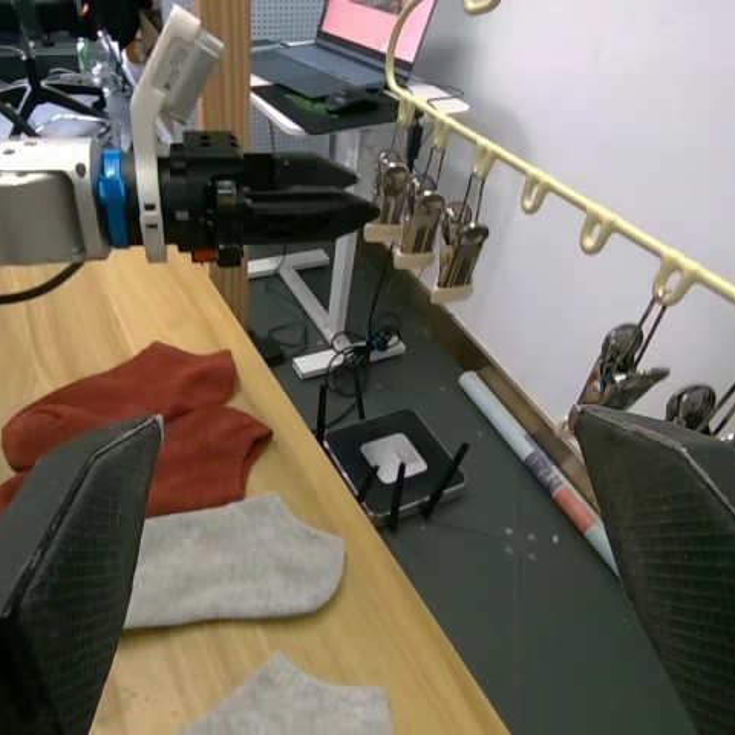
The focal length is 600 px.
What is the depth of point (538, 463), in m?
1.45
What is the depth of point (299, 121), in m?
1.03
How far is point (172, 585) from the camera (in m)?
0.38
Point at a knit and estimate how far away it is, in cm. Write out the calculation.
Pixel: (241, 559)
Edges: (228, 505), (237, 617)
Apparent size = √((237 - 228)² + (617 - 505)²) = 112 px
True size ≈ 7.5 cm
Depth = focal length × true size / apparent size = 600 × 7.5 / 112 = 40.2 cm
